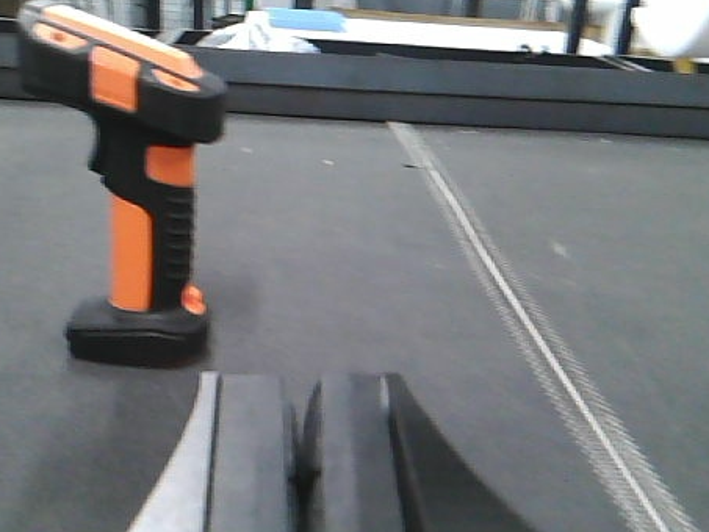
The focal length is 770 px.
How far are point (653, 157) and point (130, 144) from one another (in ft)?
2.39

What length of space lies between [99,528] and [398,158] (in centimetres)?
60.9

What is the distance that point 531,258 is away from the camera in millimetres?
629

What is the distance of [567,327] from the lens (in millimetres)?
525

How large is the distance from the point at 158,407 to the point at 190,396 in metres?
0.02

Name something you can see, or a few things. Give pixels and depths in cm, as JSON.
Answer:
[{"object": "scanner gun", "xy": [127, 183], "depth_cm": 40.2}]

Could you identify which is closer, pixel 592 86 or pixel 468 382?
pixel 468 382

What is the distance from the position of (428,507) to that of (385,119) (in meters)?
0.96

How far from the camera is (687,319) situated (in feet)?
1.82

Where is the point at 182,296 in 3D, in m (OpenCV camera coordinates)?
(-0.098, 0.018, 0.440)

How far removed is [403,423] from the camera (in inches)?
4.18

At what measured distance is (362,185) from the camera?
2.504 ft

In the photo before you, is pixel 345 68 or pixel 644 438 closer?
pixel 644 438

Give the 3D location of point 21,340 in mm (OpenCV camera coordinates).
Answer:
(-189, 42, 434)

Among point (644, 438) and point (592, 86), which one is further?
point (592, 86)

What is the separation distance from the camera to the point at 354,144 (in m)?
0.90

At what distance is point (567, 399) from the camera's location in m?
0.45

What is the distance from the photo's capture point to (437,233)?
661 mm
